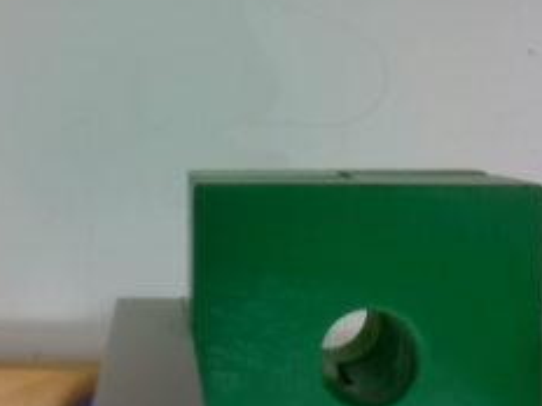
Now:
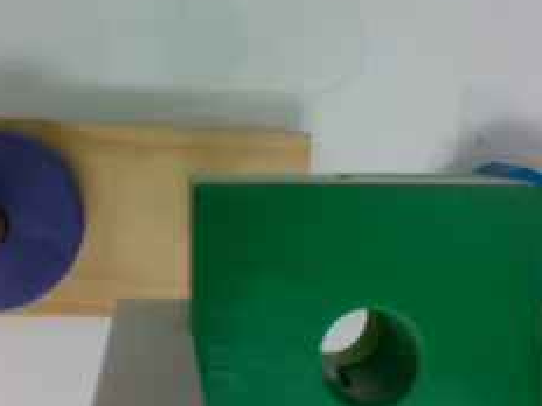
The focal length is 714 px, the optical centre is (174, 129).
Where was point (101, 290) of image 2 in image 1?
out of view
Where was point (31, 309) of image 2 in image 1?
out of view
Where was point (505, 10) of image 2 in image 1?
out of view
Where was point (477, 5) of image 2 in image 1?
out of view
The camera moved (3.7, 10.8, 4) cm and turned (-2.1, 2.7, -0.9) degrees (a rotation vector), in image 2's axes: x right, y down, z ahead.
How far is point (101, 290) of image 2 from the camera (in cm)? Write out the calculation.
In image 1: out of view, so can't triangulate
Estimated depth ≈ 31.7 cm
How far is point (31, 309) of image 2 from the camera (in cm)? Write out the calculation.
In image 1: out of view, so can't triangulate
Estimated depth ≈ 31.5 cm
